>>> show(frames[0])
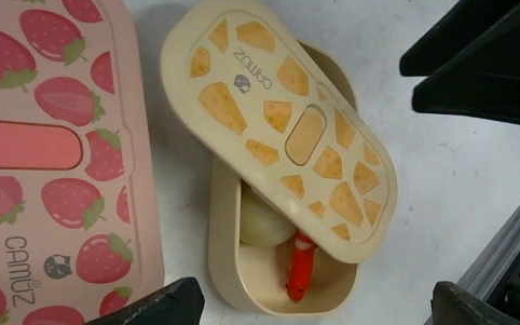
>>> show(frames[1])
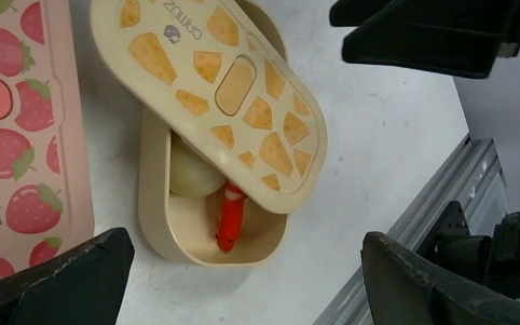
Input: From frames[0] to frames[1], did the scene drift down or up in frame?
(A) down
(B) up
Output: B
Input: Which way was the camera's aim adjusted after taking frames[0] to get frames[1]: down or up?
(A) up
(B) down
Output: B
